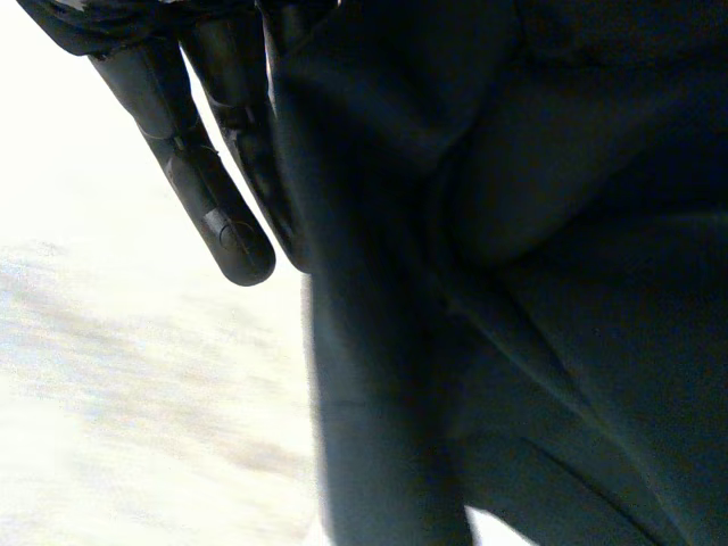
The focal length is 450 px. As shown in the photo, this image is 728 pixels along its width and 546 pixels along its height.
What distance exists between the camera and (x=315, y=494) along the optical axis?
48.8cm

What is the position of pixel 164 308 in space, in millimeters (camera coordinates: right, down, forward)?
(-226, 36, 501)

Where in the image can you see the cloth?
(546, 286)

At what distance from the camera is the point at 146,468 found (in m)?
0.439

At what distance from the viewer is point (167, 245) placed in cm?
52.8

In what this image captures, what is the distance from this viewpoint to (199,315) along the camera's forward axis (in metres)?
0.512

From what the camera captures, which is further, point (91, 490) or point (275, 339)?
point (275, 339)

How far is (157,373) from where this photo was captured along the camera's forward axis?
1.555ft

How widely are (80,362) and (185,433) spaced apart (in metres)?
0.130

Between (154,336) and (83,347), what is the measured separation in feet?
0.220

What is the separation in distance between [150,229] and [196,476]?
283 millimetres

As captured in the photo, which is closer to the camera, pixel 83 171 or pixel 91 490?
pixel 91 490

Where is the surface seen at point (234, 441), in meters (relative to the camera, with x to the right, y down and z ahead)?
(-0.140, 0.177, 0.477)

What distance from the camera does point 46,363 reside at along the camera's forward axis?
44.1cm

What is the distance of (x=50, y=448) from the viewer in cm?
41.7

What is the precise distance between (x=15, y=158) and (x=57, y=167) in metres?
0.041

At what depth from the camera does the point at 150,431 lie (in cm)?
45.2
